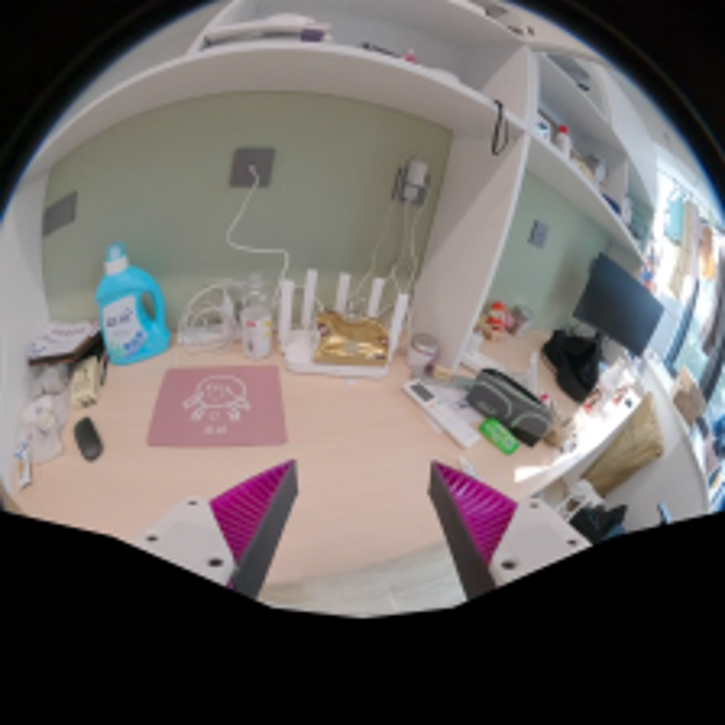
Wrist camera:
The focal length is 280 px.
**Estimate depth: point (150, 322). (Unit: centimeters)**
~51.3 centimeters

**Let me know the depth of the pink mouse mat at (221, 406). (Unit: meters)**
~0.476 meters

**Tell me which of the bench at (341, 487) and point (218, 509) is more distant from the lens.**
the bench at (341, 487)

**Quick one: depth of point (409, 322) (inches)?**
~32.2 inches

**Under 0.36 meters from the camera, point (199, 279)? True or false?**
false

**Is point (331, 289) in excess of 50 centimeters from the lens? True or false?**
true

